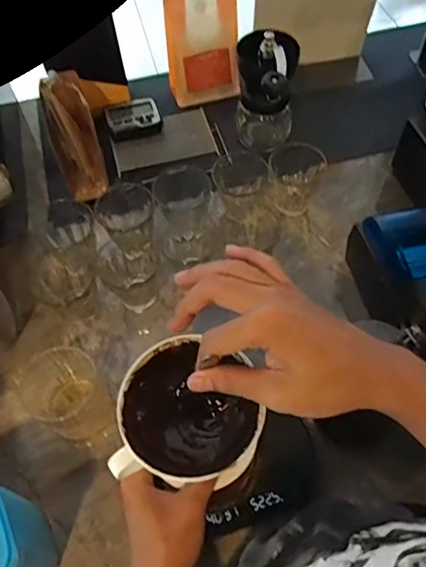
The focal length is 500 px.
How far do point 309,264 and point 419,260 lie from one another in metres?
0.149

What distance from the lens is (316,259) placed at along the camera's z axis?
703mm

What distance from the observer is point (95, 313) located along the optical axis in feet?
2.203

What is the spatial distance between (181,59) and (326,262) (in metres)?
0.407

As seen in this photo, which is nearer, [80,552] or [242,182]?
[80,552]

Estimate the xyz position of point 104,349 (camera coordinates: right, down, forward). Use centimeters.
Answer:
(-13.9, 8.5, 64.8)

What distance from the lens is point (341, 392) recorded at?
313 mm

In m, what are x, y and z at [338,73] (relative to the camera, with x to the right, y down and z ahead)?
(0.232, -0.388, 0.925)

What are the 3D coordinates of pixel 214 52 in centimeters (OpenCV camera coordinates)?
(0.2, -37.1, 80.7)

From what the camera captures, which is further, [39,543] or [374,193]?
[374,193]

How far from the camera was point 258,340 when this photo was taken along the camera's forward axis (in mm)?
320

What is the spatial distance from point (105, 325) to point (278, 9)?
633 mm

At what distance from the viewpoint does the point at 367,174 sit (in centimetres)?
77.3

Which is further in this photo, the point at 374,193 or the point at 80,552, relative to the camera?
the point at 374,193

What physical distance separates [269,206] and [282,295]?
430mm

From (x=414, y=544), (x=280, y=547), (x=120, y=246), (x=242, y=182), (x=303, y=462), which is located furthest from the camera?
(x=242, y=182)

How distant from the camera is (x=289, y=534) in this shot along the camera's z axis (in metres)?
0.391

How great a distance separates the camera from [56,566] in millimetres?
523

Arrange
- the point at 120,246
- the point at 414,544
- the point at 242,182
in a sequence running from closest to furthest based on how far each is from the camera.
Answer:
the point at 414,544 < the point at 120,246 < the point at 242,182

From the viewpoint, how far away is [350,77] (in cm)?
92.1

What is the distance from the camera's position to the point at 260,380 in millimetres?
331

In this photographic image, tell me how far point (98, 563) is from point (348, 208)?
1.834ft

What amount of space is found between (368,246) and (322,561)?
40.4 centimetres
